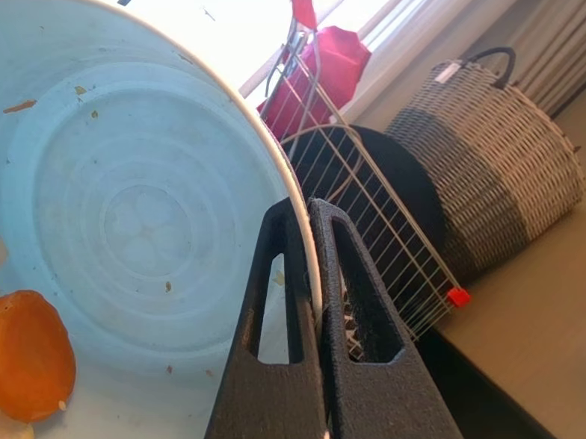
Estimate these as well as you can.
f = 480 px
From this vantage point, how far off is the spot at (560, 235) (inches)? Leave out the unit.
37.0
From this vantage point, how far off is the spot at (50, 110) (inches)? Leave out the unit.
5.3
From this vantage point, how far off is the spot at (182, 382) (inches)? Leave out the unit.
6.2
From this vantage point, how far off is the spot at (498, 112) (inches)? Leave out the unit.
36.0
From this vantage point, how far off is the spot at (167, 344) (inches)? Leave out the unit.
6.3
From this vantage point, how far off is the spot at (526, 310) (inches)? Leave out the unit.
34.3
